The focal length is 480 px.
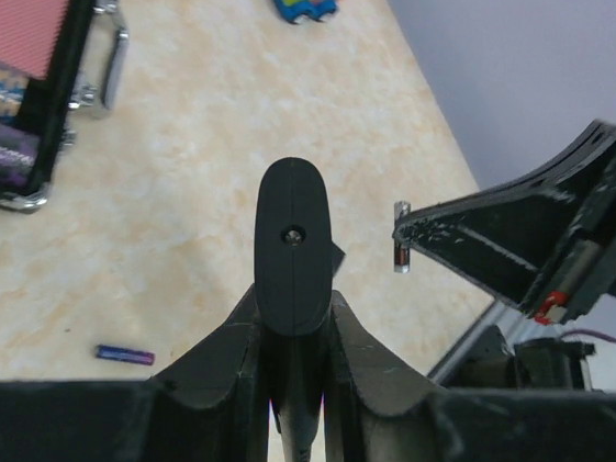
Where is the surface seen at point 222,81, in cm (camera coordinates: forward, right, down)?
(49.6, -9.0, -15.6)

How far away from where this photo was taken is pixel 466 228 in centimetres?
26.3

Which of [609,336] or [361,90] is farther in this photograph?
[609,336]

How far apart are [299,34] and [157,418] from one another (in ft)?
2.010

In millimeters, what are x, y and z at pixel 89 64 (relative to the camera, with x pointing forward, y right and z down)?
(405, -189, -144)

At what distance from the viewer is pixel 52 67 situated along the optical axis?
0.359m

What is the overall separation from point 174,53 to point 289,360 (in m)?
0.444

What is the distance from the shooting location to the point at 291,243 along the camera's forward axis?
94 millimetres

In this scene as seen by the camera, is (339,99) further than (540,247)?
Yes

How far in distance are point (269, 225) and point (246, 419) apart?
0.037 m

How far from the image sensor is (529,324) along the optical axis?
0.725 metres

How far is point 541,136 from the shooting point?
2.405 ft

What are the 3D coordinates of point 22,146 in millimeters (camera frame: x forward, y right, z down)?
(310, -190, -56)

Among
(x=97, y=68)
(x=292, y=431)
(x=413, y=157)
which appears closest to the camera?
(x=292, y=431)

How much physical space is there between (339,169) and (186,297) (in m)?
0.254

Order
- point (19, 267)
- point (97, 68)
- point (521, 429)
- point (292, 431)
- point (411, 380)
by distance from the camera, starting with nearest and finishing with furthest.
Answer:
1. point (521, 429)
2. point (411, 380)
3. point (292, 431)
4. point (19, 267)
5. point (97, 68)

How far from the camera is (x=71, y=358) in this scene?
335 millimetres

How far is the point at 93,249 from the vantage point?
1.201ft

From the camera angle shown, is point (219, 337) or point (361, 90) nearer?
point (219, 337)

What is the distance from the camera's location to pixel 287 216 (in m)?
0.094

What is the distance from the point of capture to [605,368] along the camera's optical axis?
0.467m

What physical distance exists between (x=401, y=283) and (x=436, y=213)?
0.322m

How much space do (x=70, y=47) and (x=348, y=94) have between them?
0.354m
